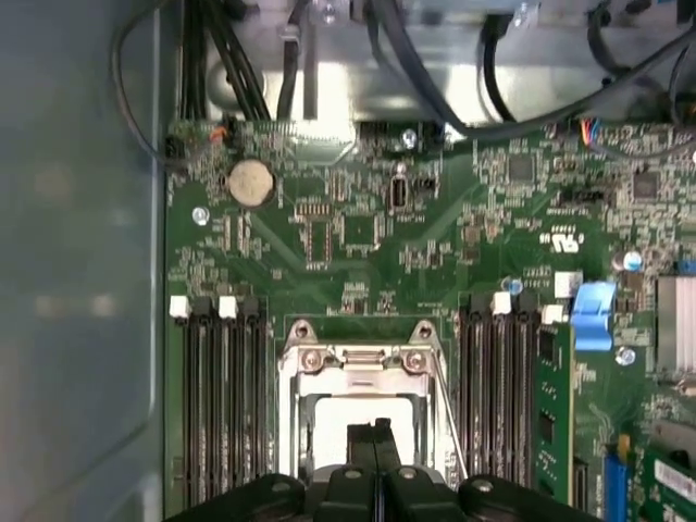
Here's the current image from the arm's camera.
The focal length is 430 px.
Query: So how far away from us is point <597, 235> in this picture? Use millimetres. Roughly is fine.
Result: The camera is 197 mm from point <597, 235>.
Query: What depth does the camera see the cpu cover located at <364, 376> at? Use millimetres. Roughly is fine.
Result: 189 mm.
Query: Which of these two is further from the camera: point <578, 127>, point <459, 111>?
Result: Farther: point <459, 111>
Query: i need the depth for point <176, 285>
Use millimetres. Roughly is fine.
Result: About 196 mm.
Query: What distance separates point <176, 285> from the cpu cover located at <364, 376>? Use millimetres. Roughly is fine.
Result: Close to 94 mm.
Query: Could you estimate how far point <189, 271> is from the camera? Use millimetres. Roughly is fine.
Result: 196 mm from the camera.
